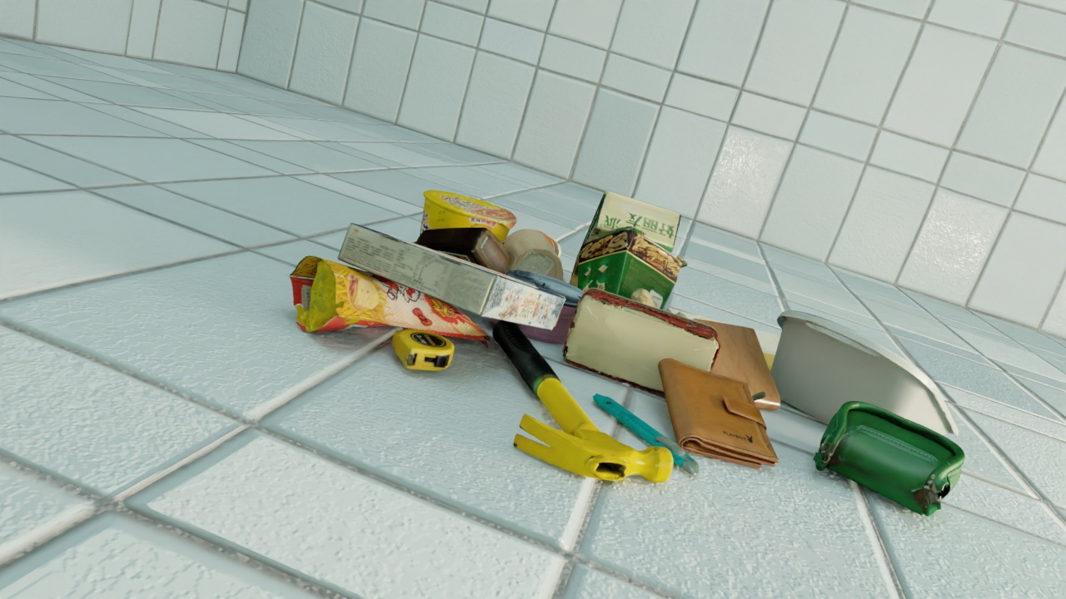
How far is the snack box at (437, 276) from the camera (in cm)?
81.5
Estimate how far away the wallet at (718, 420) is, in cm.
79.3
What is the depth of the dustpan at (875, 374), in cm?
97.7
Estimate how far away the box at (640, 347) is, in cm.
88.1
